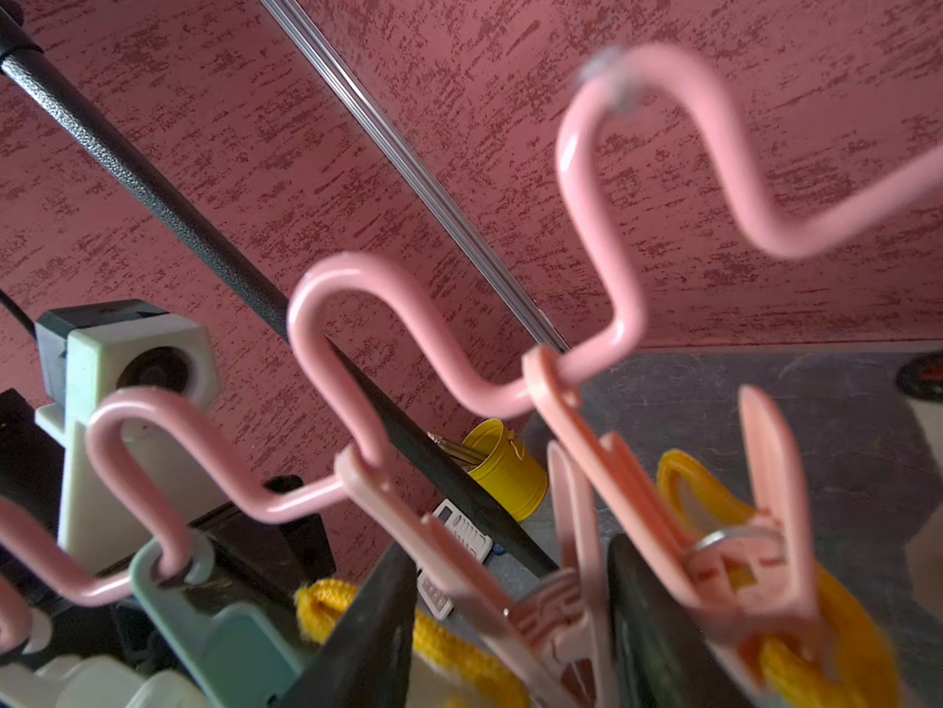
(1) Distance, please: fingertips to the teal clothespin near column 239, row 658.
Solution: 91 millimetres
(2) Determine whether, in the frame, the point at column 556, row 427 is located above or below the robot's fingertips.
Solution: above
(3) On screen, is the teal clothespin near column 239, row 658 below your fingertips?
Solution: yes
